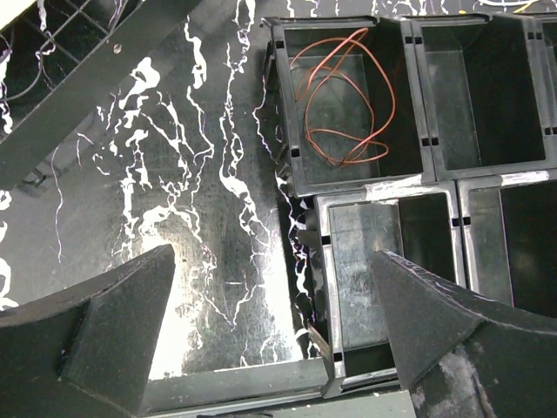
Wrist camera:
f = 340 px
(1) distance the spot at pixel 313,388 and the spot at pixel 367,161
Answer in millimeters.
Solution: My estimate is 235 mm.
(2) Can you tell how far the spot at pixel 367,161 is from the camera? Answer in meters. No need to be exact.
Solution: Close to 0.35 m.
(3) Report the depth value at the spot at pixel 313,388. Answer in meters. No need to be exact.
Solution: Looks like 0.34 m.
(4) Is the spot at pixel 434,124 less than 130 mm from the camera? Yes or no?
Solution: no
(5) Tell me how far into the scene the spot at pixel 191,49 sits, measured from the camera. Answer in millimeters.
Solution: Roughly 337 mm.
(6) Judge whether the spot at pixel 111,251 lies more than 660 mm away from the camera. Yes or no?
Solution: no
